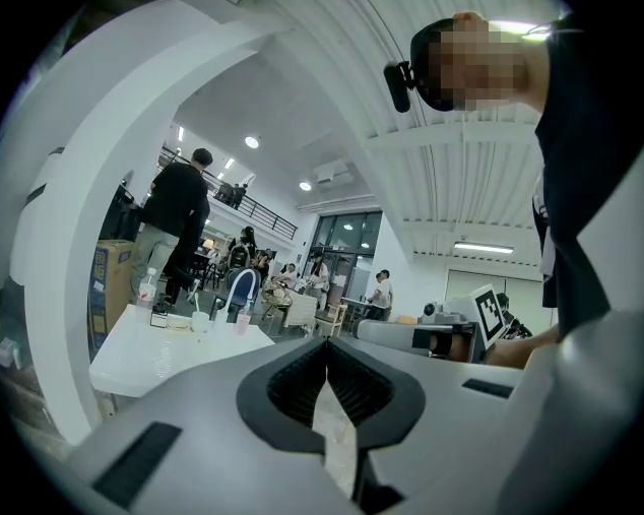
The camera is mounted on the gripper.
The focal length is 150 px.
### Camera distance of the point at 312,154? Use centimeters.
The depth is 517.9 centimeters.

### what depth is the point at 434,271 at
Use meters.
Close to 3.796 meters.

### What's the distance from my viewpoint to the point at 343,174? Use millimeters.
It's 5515 millimeters away.

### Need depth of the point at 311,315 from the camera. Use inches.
About 97.0 inches.

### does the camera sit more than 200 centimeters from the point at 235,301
nope

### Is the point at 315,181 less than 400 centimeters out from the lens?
nope

